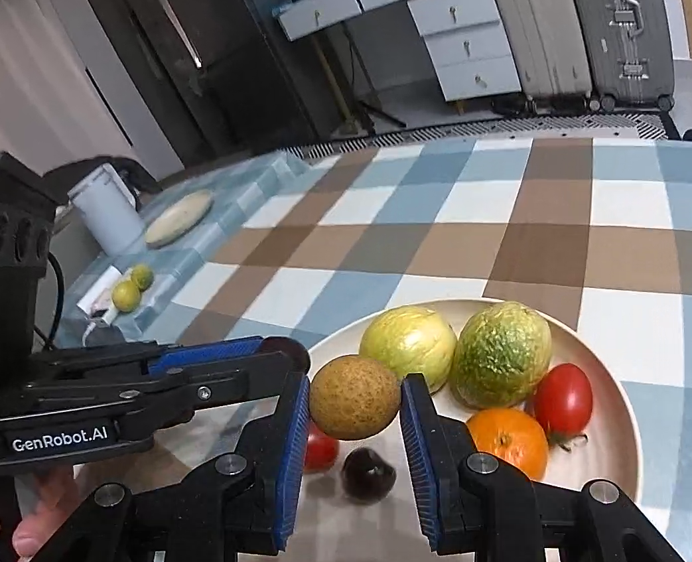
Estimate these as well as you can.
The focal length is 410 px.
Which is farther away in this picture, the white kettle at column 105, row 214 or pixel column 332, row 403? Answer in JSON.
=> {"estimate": "white kettle at column 105, row 214"}
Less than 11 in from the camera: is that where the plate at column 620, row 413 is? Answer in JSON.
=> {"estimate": true}
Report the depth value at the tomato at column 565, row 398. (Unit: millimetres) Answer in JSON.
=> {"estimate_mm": 153}
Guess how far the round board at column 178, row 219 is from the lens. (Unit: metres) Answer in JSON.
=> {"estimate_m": 0.909}
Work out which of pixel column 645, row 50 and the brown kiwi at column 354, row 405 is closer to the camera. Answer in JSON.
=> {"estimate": "brown kiwi at column 354, row 405"}
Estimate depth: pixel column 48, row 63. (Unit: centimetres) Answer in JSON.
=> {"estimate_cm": 223.8}
